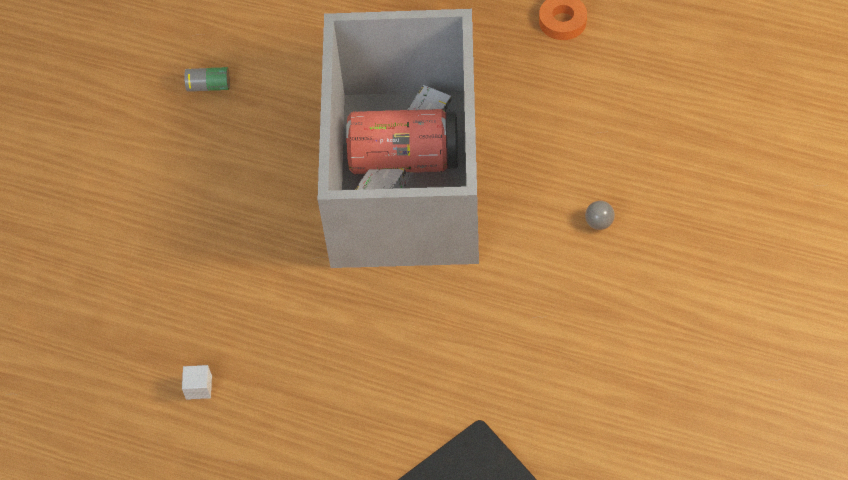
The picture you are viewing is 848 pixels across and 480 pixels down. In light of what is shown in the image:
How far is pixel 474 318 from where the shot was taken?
6.648 feet

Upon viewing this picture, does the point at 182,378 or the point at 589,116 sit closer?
the point at 182,378

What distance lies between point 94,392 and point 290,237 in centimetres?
33.5

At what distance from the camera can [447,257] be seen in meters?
2.054

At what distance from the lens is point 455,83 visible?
2201mm

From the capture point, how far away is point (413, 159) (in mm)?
2089

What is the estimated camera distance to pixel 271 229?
2.112m

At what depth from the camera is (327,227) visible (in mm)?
1988

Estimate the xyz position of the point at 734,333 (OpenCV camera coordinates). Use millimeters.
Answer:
(403, 121, 1998)

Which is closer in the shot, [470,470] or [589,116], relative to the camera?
[470,470]

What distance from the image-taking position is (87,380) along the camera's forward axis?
6.575 ft

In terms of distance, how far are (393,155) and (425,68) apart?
15.9 cm

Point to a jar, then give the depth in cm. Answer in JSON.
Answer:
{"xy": [402, 140], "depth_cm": 208.0}

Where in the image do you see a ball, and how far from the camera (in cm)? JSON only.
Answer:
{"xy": [599, 215], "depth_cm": 205.8}

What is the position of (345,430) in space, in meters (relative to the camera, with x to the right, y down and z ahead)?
(-0.099, 0.241, 1.951)

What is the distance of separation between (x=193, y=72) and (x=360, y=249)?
1.310 feet

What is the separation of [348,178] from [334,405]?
1.136 ft

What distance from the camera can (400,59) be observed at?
2.153m

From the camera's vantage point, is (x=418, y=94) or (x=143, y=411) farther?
(x=418, y=94)
